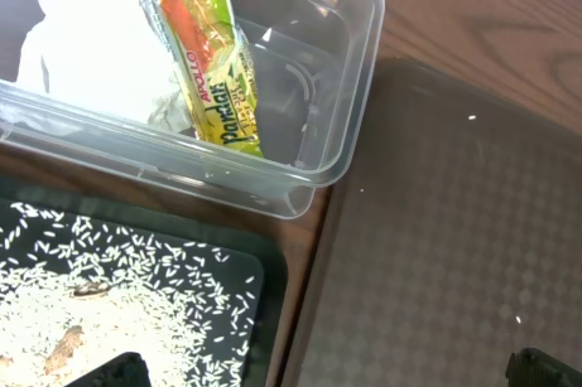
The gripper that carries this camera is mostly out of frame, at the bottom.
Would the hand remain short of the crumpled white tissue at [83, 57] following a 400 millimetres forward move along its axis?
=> no
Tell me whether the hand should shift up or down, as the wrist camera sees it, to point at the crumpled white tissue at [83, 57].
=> up
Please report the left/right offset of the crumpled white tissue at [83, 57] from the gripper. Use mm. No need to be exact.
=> 160 to the left
